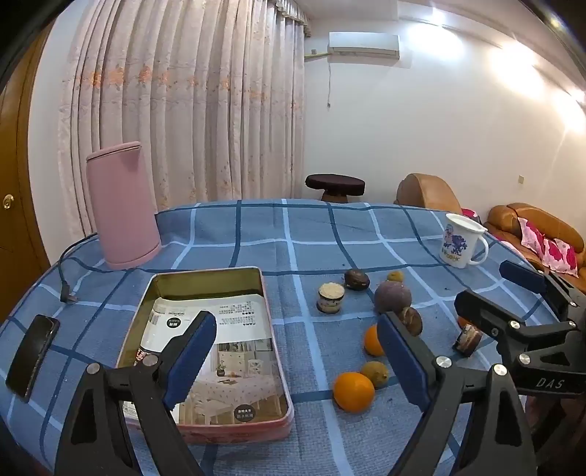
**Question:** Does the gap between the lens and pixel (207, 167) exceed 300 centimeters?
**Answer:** No.

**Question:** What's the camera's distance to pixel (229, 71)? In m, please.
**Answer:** 1.074 meters.

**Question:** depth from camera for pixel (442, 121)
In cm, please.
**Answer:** 178.3 centimeters.

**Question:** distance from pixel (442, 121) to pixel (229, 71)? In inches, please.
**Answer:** 86.6 inches.

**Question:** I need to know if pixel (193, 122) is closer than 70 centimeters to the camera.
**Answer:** No.

